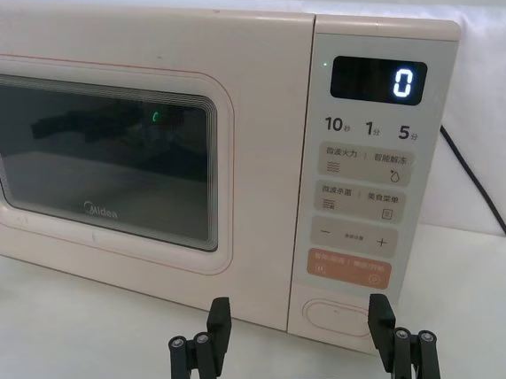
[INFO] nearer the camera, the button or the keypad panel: The keypad panel.
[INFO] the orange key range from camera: 250 mm.
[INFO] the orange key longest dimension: 58 mm.
